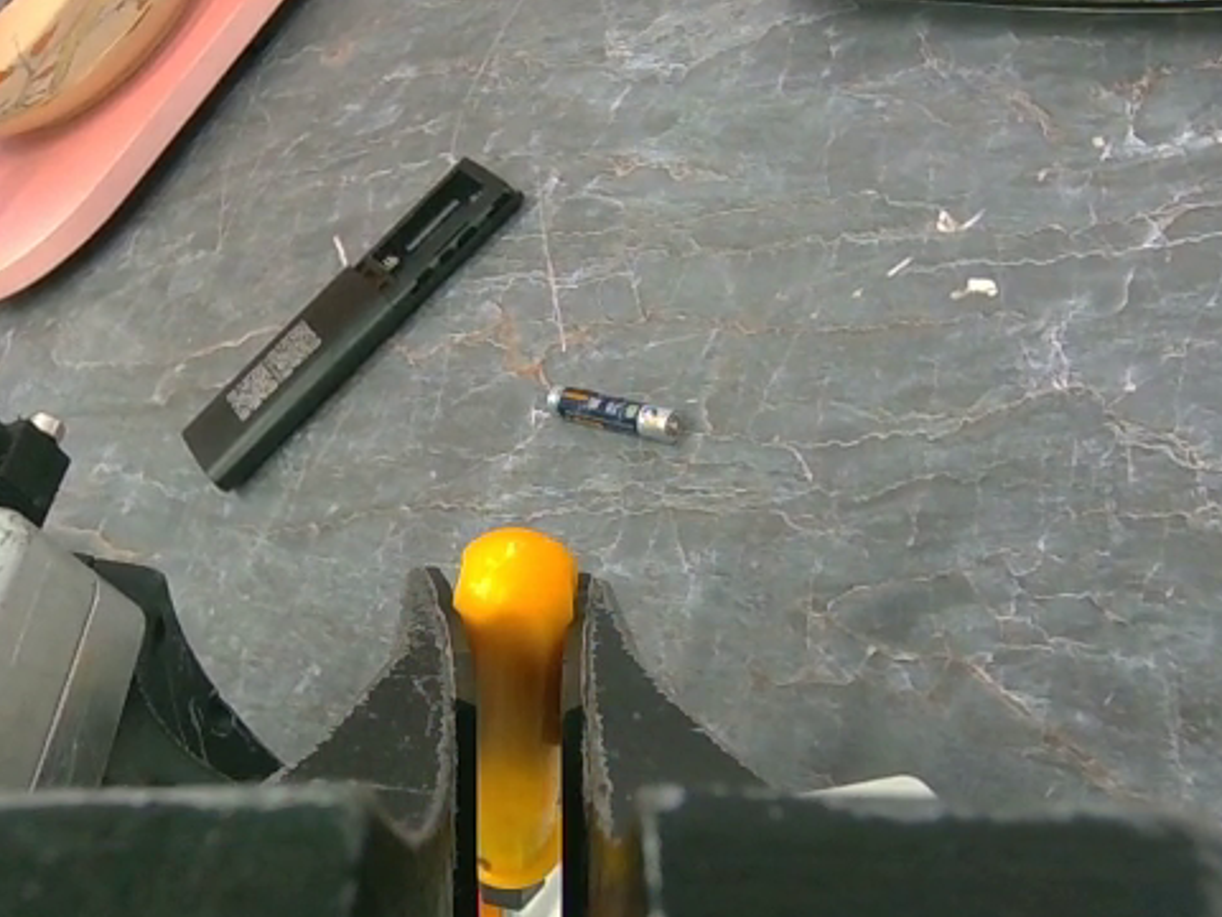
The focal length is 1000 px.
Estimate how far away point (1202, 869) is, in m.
0.034
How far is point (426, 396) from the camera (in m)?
0.336
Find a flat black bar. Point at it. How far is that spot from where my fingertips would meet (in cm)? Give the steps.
Where the fingertips would meet: pixel (522, 605), depth: about 14.9 cm
Flat black bar: pixel (352, 327), depth: about 35.2 cm
Forward = object depth - fingertip depth = 35.2 - 14.9 = 20.3 cm
Right of the fingertips: about -6.3 cm
Down from the fingertips: about -7.3 cm
Straight-line distance = sqrt(forward^2 + right^2 + down^2) = sqrt(20.3^2 + (-6.3)^2 + (-7.3)^2) = 22.5 cm
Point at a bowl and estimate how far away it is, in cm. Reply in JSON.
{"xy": [72, 1], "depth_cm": 59.3}
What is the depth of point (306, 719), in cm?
29.4
